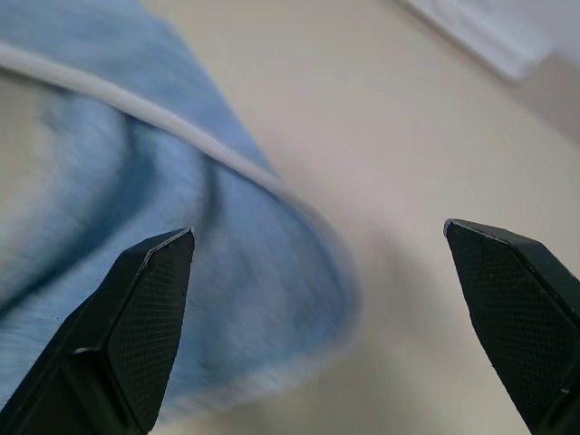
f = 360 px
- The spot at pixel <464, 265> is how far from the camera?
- ~9.3 centimeters
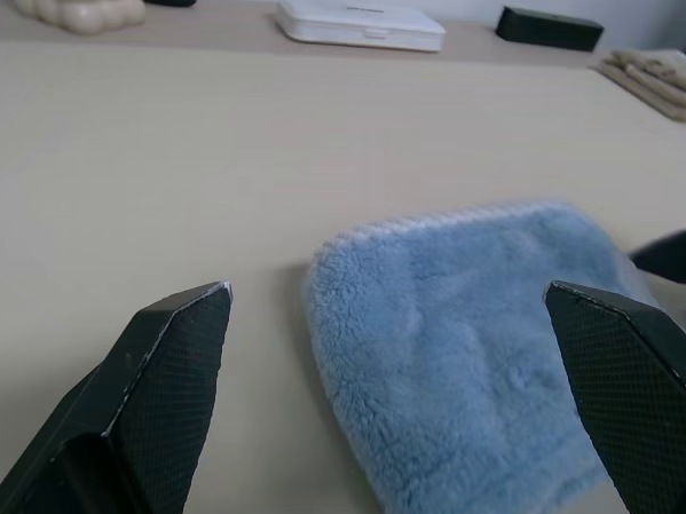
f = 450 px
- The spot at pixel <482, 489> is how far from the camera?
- ~12.3 centimeters
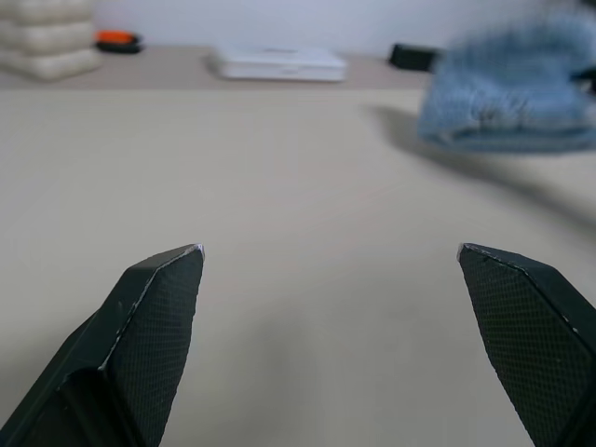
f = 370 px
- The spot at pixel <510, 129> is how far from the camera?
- ~30.4 centimeters
